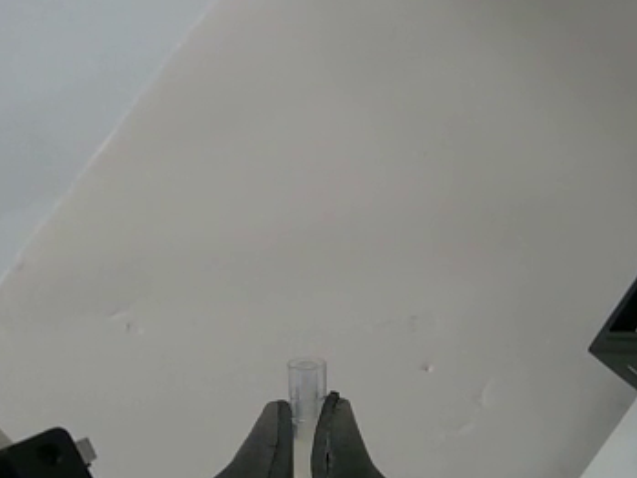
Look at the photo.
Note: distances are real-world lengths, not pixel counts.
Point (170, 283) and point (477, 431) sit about thirty-three centimetres from each other.
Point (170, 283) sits sixty-nine centimetres from the camera.
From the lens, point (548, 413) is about sixty-nine centimetres away.
